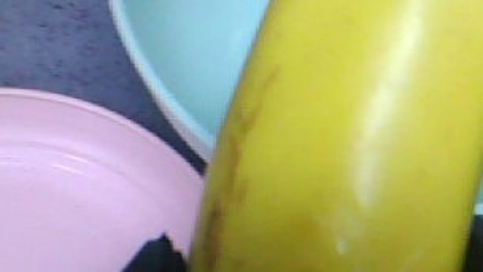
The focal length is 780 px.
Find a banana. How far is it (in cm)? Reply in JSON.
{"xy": [348, 164], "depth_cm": 9.9}
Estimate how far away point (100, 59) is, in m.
0.337
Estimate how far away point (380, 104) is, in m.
0.101
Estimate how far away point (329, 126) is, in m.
0.100
